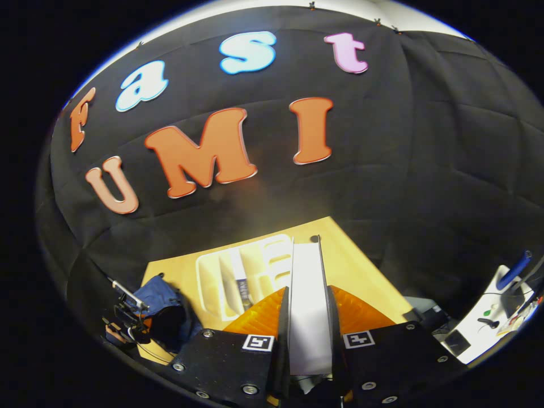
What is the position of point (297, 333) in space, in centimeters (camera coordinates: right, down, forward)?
(1.2, 9.4, 8.8)

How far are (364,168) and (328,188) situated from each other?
21.3 cm

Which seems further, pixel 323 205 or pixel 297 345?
pixel 323 205

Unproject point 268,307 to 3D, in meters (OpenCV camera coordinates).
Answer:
(-0.005, 0.081, 0.108)

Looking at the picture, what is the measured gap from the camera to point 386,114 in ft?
1.996

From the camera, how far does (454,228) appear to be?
1.922 ft

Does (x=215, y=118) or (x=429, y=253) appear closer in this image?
(x=215, y=118)

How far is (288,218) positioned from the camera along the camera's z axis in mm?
892

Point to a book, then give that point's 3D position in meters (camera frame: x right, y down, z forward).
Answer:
(307, 306), at (0.023, 0.083, 0.111)

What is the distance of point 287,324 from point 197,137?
2.037 ft

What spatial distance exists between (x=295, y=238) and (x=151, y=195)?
2.322ft

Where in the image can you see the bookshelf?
[220,277]

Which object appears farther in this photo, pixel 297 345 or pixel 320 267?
pixel 320 267

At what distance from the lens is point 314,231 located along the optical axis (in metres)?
0.908

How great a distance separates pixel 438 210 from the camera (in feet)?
2.179

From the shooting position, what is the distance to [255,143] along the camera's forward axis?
2.011ft

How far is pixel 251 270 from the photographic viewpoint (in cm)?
70.0

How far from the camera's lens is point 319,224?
0.948 m

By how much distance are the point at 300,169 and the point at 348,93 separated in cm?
41.6
